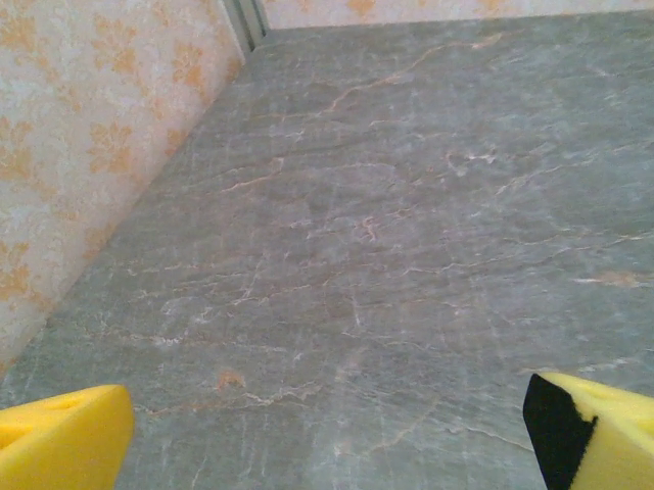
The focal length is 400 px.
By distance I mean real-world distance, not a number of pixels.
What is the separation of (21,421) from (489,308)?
8.97 inches

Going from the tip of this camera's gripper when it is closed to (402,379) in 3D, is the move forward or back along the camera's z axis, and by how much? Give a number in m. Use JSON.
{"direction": "forward", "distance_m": 0.133}

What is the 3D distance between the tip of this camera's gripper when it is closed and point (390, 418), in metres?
0.140

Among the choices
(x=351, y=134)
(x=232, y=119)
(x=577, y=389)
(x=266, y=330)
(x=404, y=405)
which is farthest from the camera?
(x=232, y=119)

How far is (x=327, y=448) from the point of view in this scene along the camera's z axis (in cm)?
21.4

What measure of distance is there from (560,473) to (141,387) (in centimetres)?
24.9

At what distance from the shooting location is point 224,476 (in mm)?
217

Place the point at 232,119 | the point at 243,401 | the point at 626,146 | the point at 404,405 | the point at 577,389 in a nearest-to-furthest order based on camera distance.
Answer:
the point at 577,389 < the point at 404,405 < the point at 243,401 < the point at 626,146 < the point at 232,119

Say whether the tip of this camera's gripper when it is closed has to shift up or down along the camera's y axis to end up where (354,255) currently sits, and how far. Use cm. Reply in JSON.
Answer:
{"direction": "up", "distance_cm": 2.8}

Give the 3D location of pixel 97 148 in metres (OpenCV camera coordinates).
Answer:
(-0.204, -0.089, 0.363)

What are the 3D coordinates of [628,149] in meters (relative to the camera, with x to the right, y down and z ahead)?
(0.220, -0.069, 0.285)

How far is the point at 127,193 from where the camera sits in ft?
1.306

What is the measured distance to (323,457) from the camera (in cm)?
21.1

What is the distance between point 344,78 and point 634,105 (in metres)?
0.255

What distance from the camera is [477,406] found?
209mm

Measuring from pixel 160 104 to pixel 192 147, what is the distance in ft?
0.207

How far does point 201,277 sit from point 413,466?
193mm

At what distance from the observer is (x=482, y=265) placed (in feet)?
0.845

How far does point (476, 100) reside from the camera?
354mm

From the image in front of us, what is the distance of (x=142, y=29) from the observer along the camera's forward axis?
390 mm

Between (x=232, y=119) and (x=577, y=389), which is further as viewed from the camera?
(x=232, y=119)

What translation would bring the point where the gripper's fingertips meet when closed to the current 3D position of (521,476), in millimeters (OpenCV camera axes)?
(93, 74, 94)

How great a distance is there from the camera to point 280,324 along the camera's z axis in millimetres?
265

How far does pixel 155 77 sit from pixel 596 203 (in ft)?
1.347

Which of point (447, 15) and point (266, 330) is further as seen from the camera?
point (447, 15)

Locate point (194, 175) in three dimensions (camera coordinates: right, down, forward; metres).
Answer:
(-0.121, -0.067, 0.381)
